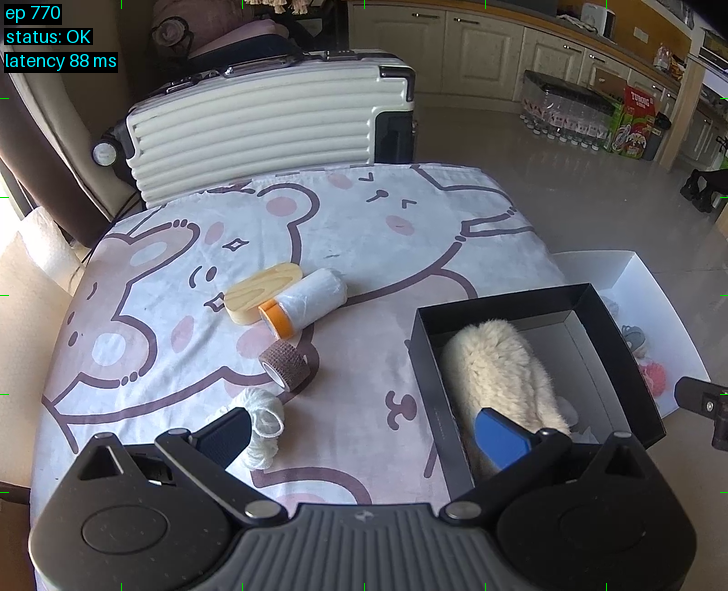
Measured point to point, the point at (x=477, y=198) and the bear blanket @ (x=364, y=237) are 8.0 inches apart.
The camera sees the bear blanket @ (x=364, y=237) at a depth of 16.8 inches.
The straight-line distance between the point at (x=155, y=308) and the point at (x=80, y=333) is 5.6 inches.
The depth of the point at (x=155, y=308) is 14.5 inches.
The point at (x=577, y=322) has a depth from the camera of 12.9 inches.
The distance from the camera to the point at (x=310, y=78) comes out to 15.3 inches.
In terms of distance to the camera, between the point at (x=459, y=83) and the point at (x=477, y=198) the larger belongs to the point at (x=459, y=83).
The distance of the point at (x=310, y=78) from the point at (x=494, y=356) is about 17.7 inches.
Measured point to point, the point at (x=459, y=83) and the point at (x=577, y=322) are 50.4 inches apart.
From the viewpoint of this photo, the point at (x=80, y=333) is 14.1 inches away.
